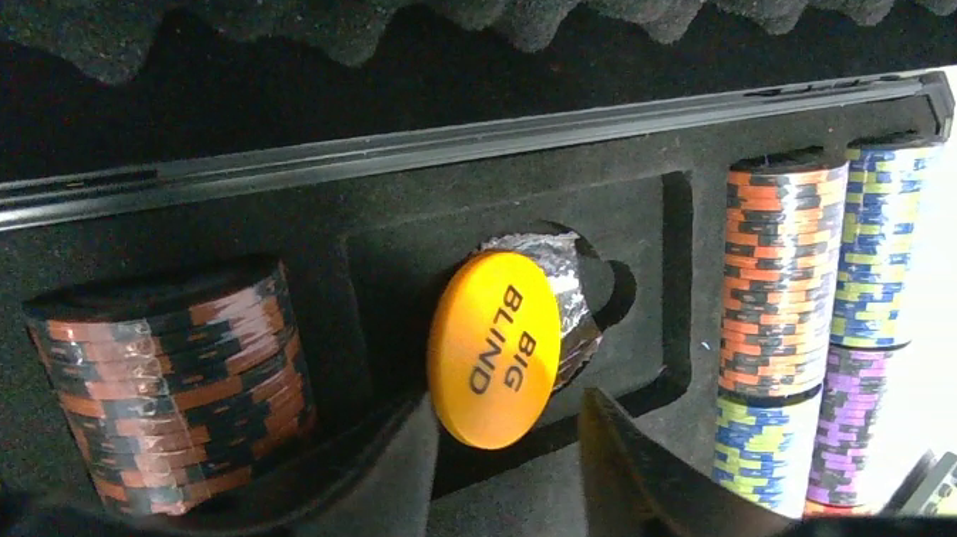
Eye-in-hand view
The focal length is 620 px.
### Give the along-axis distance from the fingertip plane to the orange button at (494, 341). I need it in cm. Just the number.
0.6

